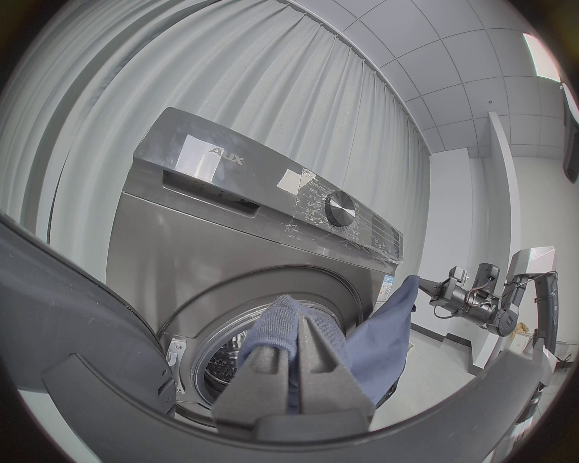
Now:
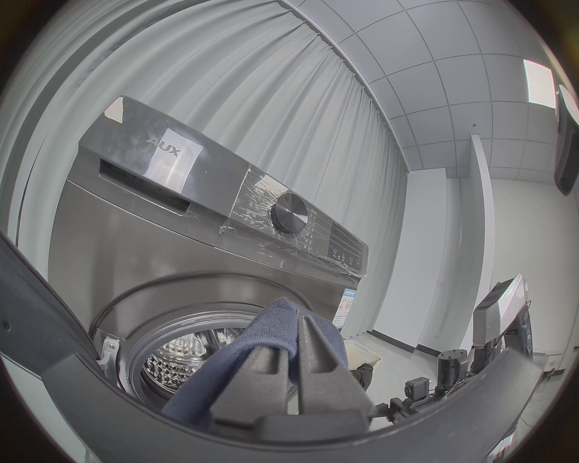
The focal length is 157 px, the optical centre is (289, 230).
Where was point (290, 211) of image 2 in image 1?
[341, 207]
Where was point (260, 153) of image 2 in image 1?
[286, 147]
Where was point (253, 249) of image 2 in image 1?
[312, 243]
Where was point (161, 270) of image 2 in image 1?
[233, 268]
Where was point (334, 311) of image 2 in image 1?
[376, 297]
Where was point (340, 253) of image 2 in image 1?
[381, 242]
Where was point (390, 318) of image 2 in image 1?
[420, 307]
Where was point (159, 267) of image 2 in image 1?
[230, 266]
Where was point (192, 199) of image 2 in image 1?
[260, 202]
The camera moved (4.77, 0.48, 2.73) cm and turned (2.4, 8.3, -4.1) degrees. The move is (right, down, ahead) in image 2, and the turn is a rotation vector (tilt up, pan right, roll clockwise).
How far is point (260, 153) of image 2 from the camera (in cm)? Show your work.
Same point in image 1: (286, 147)
Lens distortion: too large to triangulate
Depth ≈ 76.4 cm
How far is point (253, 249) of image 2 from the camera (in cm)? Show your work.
Same point in image 1: (312, 243)
Lens distortion: small
With the camera's turn undone = (312, 243) rotated by (-2.4, -8.3, 4.1) degrees = (288, 250)
Disparity in x = 288 − 253 = 35 px
Pixels from centre = 288 − 289 = -1 px
Depth = (focal length × move right − pixels from centre × move ahead) ÷ disparity = (157 × 4.77 − (-1) × 2.73) ÷ 35 = (748.89 − (-2.73)) ÷ 35 = 751.62 ÷ 35 = 21.5 cm
